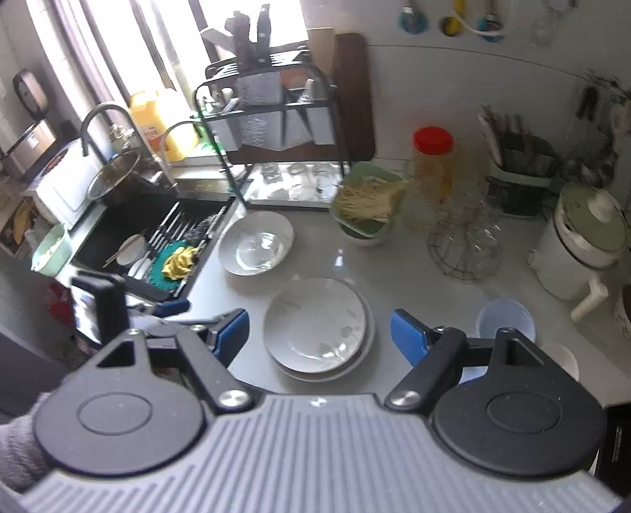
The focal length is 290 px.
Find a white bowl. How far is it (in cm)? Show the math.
Position in the image: (257, 243)
Edge pixels: (223, 266), (288, 221)
Size in pixels = √((288 - 223)² + (266 - 221)²) = 79 px
Physical size ≈ 18.3 cm
Distance from the camera = focal length × physical size / size in pixels = 290 × 18.3 / 79 = 67.2 cm
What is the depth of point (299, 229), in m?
0.675
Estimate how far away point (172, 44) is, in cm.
72.3
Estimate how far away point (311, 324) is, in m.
0.514
